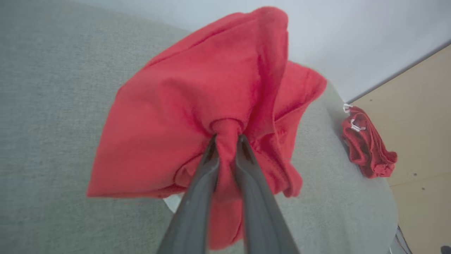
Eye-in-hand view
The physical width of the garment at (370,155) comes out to 2.7 in.
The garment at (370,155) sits 12.9 in from the camera.
